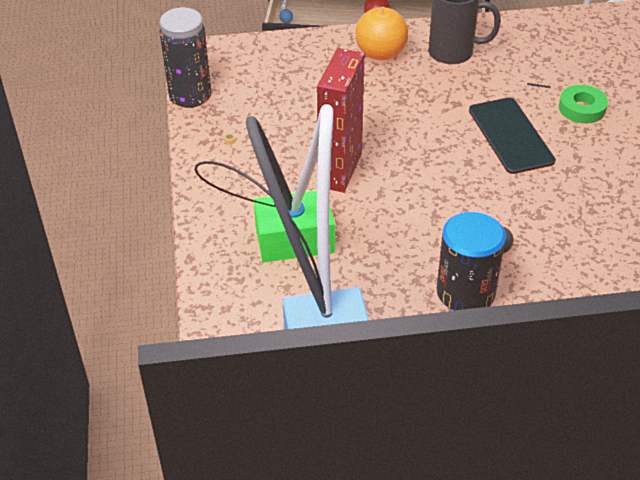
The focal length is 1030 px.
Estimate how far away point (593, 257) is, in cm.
132.3
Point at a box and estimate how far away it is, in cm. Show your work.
Position in the image: (347, 112)
Endpoints: (337, 191), (341, 48)
Size in pixels = sqrt((341 - 337)**2 + (191 - 48)**2) = 143 px
Actual size ~ 19.5 cm
Distance from the camera = focal length * actual size / size in pixels = 1030 * 19.5 / 143 = 140.5 cm
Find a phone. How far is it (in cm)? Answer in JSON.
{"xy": [511, 135], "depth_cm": 147.9}
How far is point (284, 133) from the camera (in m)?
1.50
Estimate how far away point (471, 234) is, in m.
1.20
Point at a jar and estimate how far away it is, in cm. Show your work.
Position in the image: (185, 57)
Endpoints: (179, 8), (191, 107)
Size in pixels = sqrt((191 - 179)**2 + (107 - 8)**2) = 100 px
Actual size ~ 14.7 cm
Distance from the camera = focal length * actual size / size in pixels = 1030 * 14.7 / 100 = 151.4 cm
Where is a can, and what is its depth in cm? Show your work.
Position in the image: (470, 261)
Endpoints: (439, 258), (500, 265)
Size in pixels = sqrt((500 - 439)**2 + (265 - 258)**2) = 61 px
Actual size ~ 7.1 cm
Distance from the camera = focal length * actual size / size in pixels = 1030 * 7.1 / 61 = 119.9 cm
